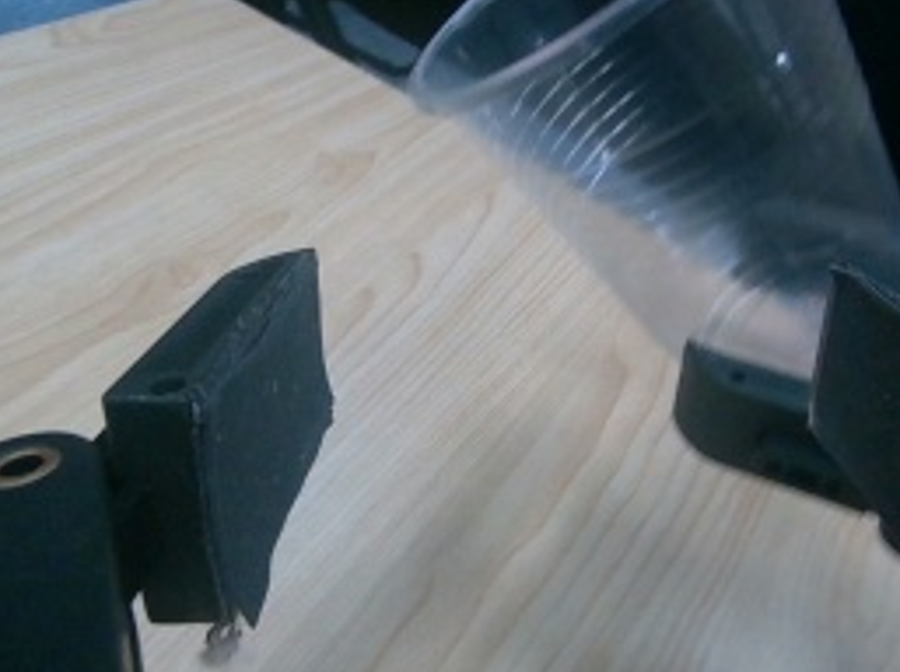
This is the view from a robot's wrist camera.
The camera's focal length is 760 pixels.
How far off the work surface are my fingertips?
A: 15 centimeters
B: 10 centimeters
A

